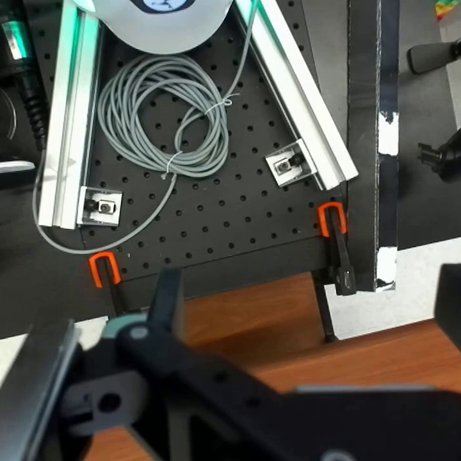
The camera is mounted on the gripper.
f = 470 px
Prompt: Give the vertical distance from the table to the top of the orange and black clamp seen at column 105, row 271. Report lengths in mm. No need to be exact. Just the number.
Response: 26

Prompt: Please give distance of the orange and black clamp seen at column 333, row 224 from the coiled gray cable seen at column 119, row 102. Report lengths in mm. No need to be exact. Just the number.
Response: 281

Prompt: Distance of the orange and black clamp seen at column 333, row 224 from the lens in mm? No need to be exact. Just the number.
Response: 535

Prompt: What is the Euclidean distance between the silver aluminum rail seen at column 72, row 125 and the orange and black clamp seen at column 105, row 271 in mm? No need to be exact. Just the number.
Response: 170

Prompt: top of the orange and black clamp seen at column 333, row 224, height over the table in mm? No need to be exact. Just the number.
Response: 47

